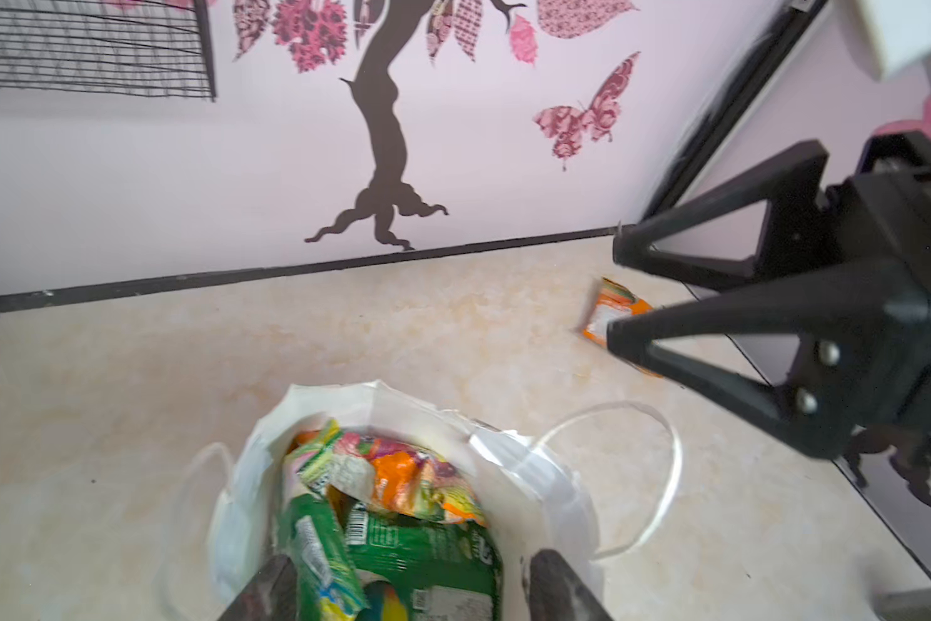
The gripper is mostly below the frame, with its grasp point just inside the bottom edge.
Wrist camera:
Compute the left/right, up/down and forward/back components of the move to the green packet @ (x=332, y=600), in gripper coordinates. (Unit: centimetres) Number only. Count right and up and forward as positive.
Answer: (-4.6, -16.6, 10.6)
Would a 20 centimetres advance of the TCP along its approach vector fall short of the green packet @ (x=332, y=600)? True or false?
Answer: False
